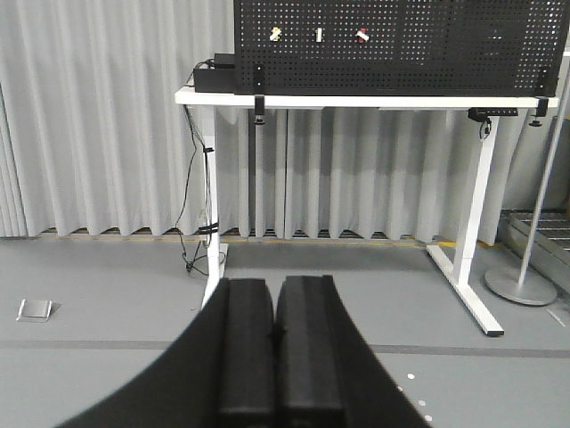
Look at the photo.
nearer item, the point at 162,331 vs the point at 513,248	point at 162,331
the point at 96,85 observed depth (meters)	2.03
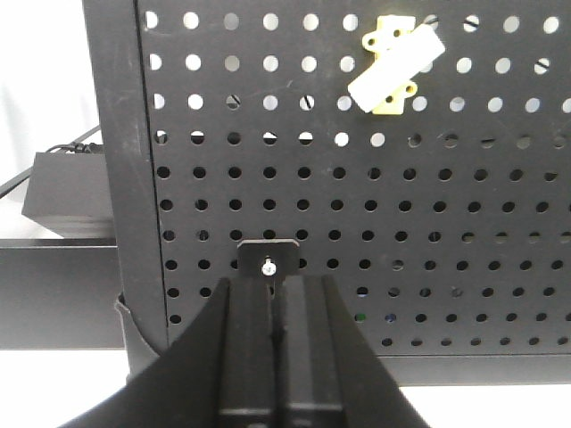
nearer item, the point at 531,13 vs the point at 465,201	point at 531,13
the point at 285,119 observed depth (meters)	0.19
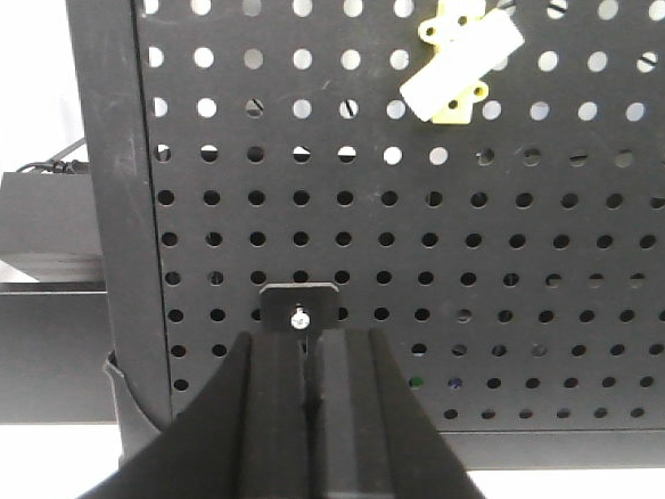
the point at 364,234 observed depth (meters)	0.20
